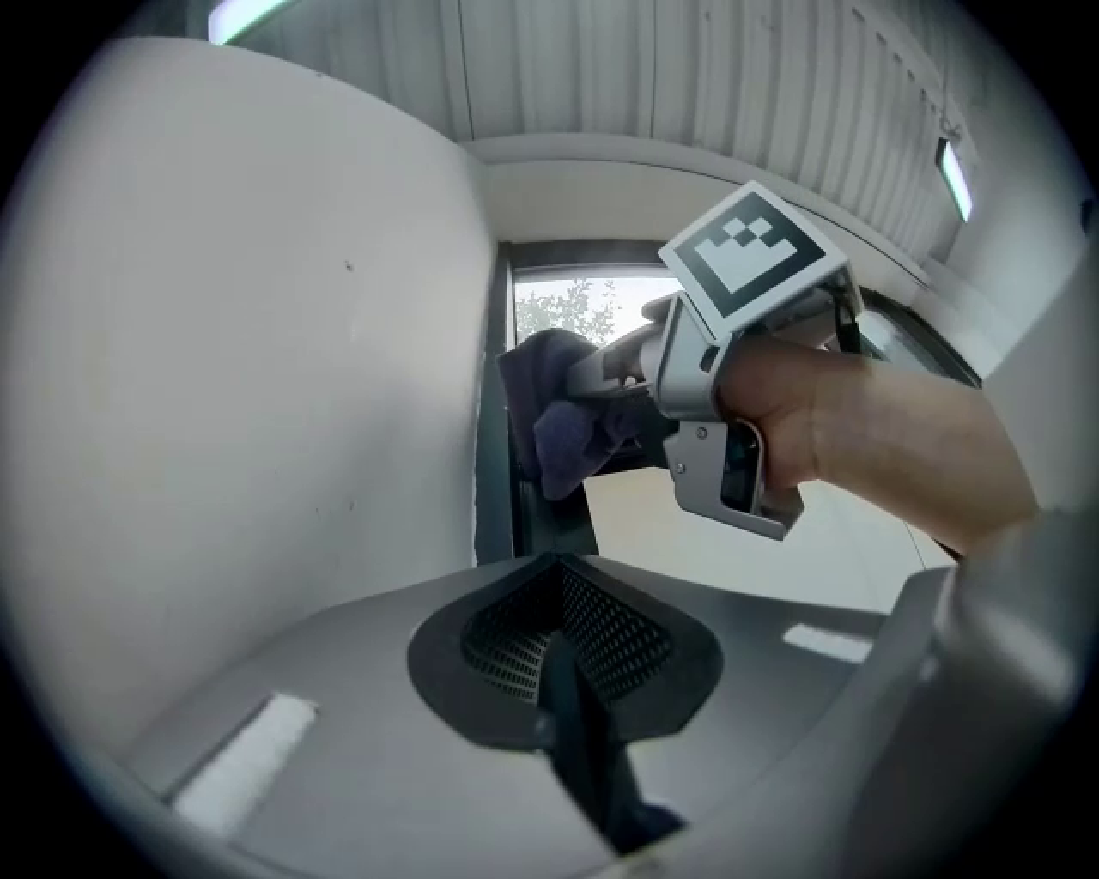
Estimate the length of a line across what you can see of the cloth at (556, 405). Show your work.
True span ~ 11.6 cm
Opposite edges: (517, 345), (598, 468)
Apparent span = sqrt((598 - 517)**2 + (468 - 345)**2) = 147 px
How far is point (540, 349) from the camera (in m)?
0.20
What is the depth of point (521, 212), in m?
0.73
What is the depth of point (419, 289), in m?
0.15
